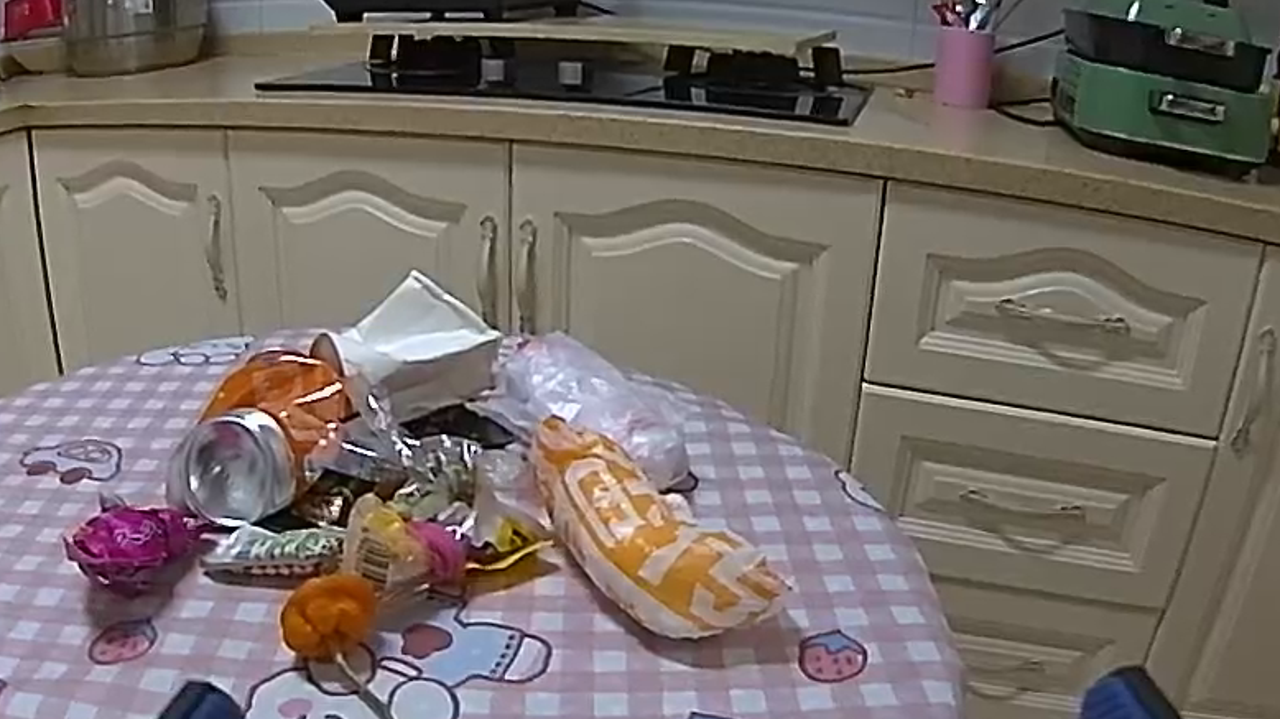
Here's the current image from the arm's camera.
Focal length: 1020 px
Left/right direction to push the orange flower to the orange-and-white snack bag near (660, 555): right.
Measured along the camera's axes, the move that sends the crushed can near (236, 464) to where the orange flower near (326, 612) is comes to 70 mm to the right, 47 mm down and 82 mm back.
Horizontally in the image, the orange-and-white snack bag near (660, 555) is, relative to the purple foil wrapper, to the right.
